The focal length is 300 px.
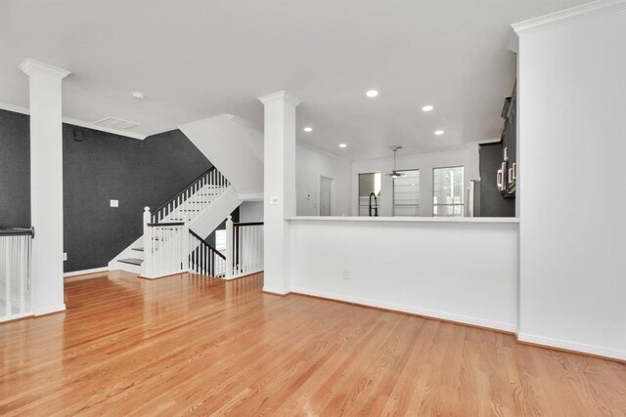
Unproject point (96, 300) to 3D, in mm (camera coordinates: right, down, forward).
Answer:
(-2710, 1150, 3764)

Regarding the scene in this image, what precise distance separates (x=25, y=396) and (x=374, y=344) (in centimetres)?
236

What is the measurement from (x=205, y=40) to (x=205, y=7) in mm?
458

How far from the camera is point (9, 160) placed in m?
4.39

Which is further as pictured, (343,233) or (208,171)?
(208,171)

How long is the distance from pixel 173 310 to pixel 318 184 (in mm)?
4950

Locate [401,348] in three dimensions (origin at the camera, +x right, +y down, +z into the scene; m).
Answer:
(0.73, 1.15, 2.48)

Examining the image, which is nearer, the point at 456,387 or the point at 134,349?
the point at 456,387

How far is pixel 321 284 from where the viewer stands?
13.0 feet

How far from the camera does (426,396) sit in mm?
1827

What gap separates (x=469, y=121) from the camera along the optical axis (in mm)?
5246

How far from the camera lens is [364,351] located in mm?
2416

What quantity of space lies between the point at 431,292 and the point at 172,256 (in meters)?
4.21

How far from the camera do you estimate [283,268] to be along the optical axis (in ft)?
13.2

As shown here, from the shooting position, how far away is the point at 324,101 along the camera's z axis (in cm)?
424

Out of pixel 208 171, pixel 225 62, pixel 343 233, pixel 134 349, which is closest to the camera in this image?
pixel 134 349

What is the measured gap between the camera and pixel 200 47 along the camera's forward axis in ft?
9.41

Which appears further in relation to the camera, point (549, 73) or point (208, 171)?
point (208, 171)

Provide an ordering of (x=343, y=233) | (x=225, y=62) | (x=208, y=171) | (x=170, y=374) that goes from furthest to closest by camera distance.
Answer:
1. (x=208, y=171)
2. (x=343, y=233)
3. (x=225, y=62)
4. (x=170, y=374)

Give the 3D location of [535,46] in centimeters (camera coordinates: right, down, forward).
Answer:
(187, -136, 253)

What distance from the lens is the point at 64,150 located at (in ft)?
16.2

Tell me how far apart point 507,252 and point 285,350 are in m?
2.19

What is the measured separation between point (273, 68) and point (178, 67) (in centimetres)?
103
